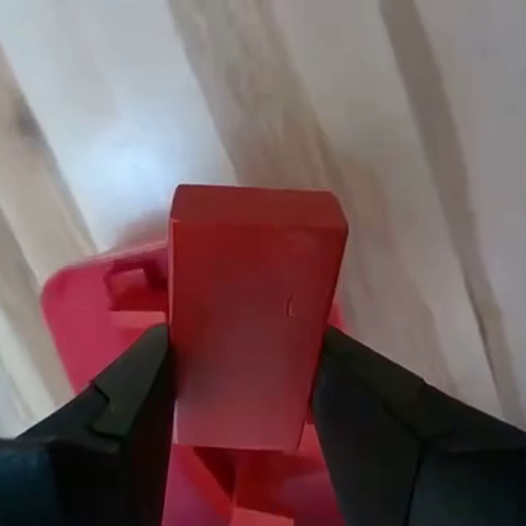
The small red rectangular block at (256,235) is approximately 2.8 centimetres in width.
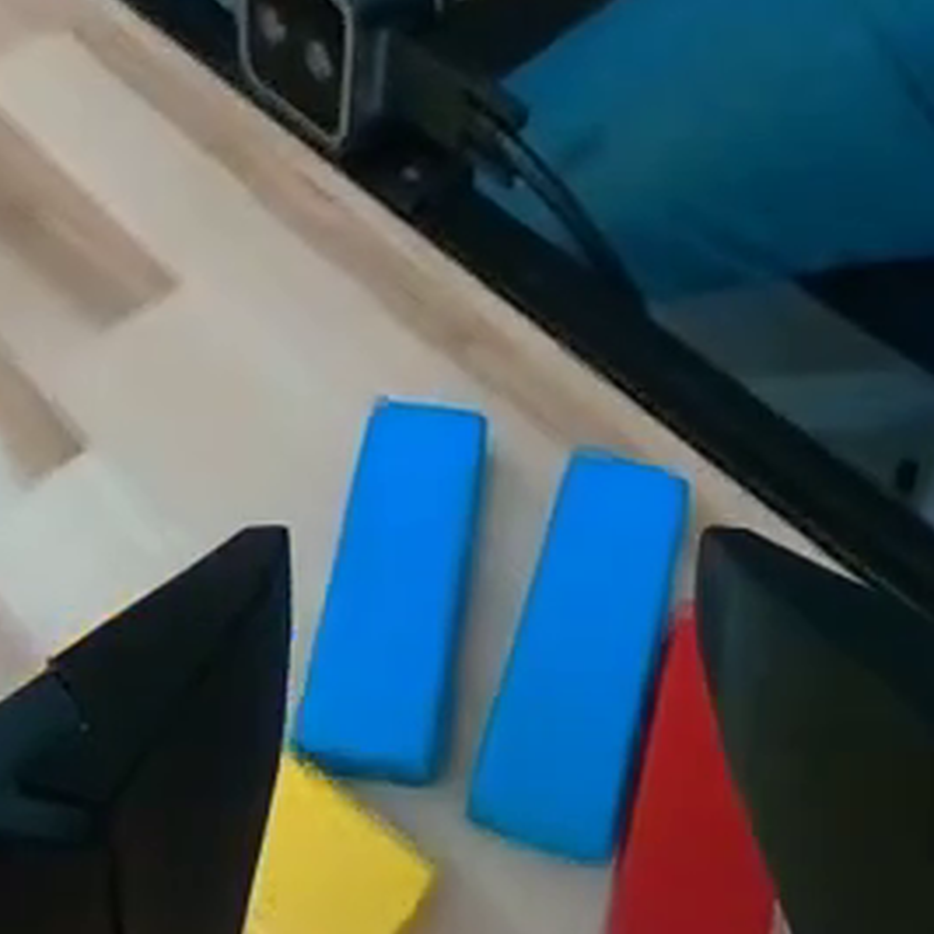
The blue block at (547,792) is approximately 2.4 centimetres in width.
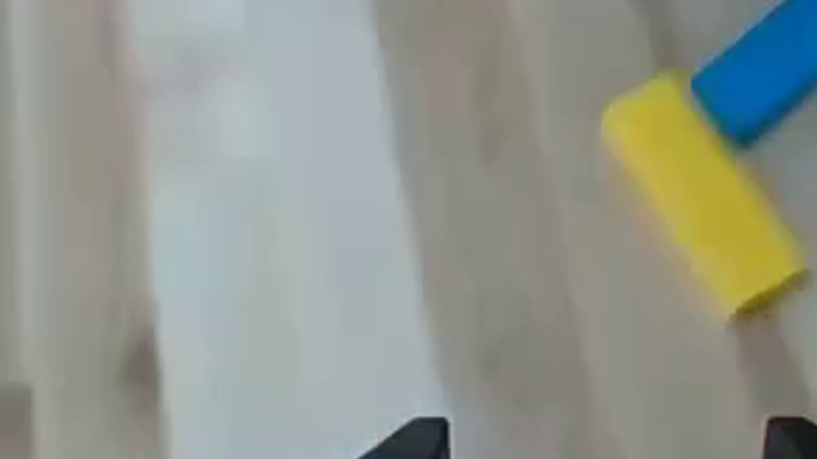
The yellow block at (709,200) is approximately 2.8 centimetres in width.
